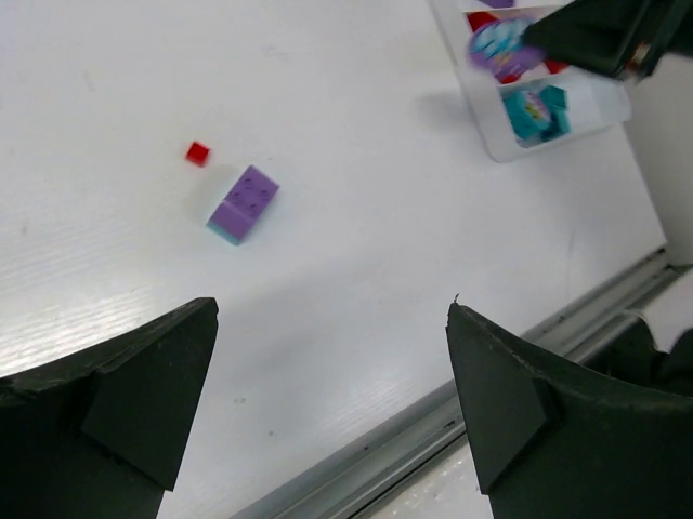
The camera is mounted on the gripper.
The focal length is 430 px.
Operator: Hey, can you tell me if the purple brick at (242, 208) is narrower than 2 centimeters?
Robot: no
Operator: State which way the lego at (198, 154) must move sideways for it to be horizontally centred in the photo.
Robot: right
Operator: the spot where the purple brick at (242, 208) is: what camera-relative move (left/right, up/down, forward/back) gets the lego at (198, 154) there? Report lengths in centimetres.
Robot: right 4.3 centimeters / down 5.0 centimeters / back 2.1 centimeters
